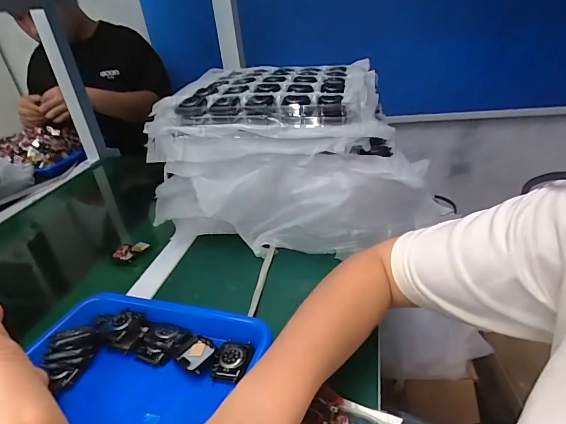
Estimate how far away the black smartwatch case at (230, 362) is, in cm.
36.2
